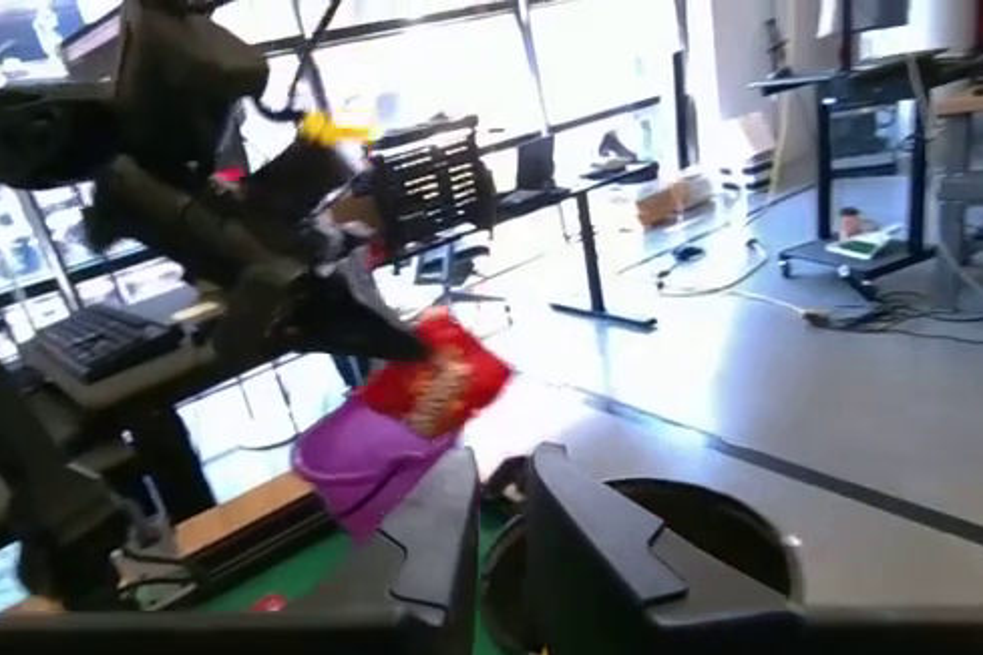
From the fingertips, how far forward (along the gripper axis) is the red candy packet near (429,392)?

Approx. 278 millimetres

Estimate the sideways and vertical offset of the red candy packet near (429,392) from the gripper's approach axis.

21 millimetres left, then 105 millimetres down

